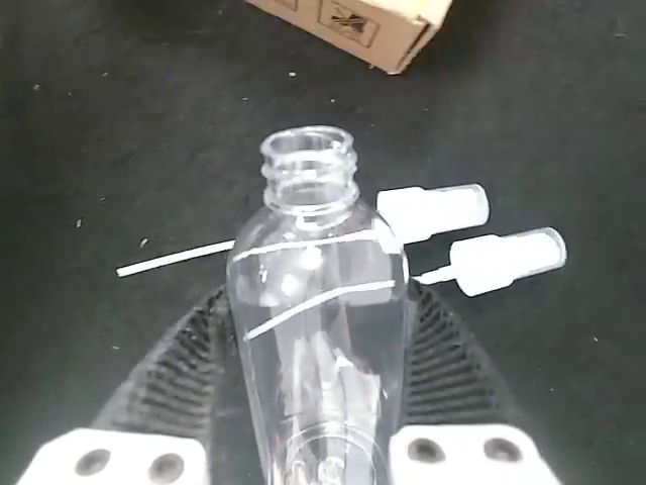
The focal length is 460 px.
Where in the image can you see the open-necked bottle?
(308, 171)

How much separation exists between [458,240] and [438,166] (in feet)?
0.112

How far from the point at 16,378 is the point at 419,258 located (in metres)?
0.178

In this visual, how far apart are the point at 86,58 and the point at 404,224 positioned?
5.96 inches

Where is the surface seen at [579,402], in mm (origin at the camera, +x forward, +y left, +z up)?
(208, -119, -74)

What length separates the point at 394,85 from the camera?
20.0 cm

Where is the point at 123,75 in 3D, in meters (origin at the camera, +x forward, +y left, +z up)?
(0.194, 0.082, 0.069)

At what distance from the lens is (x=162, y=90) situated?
195 millimetres

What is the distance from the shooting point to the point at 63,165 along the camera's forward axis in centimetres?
19.2

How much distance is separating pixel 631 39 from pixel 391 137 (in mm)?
120

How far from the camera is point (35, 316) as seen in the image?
0.192m

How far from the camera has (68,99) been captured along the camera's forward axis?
193 millimetres

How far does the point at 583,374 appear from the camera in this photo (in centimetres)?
20.8

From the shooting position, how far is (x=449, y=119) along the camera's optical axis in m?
0.202

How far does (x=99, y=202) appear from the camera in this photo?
19.3 cm

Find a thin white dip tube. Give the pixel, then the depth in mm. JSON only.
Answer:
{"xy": [171, 258], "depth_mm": 196}
